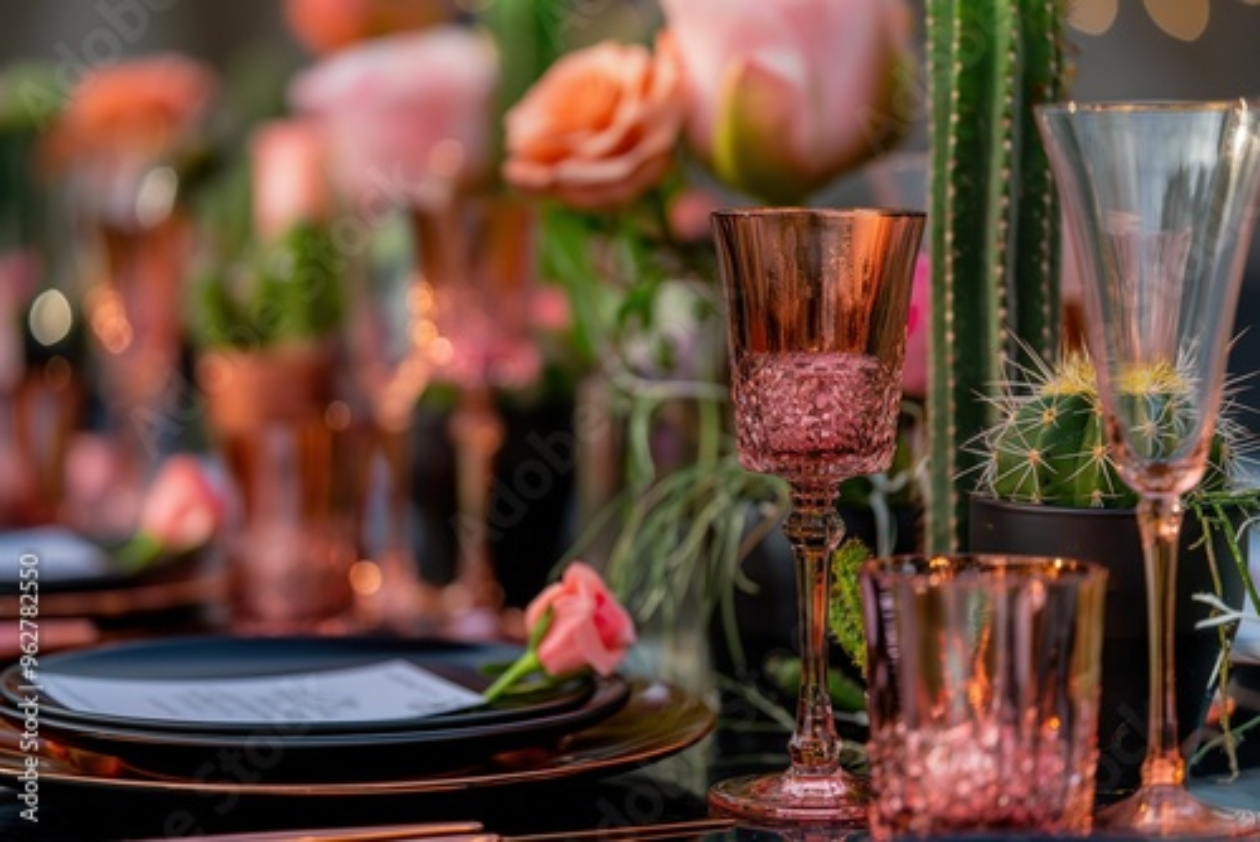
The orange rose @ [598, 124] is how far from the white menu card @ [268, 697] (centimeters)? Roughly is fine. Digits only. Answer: 34
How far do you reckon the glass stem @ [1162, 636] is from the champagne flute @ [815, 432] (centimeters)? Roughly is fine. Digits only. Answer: 13
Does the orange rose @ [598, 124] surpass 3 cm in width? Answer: yes
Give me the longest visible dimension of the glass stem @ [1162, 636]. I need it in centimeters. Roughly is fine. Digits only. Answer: 8
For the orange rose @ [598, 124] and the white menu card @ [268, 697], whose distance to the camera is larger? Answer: orange rose
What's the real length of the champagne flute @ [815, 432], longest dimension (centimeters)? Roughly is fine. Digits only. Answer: 19
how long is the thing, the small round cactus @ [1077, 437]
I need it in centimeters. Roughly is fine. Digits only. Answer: 8
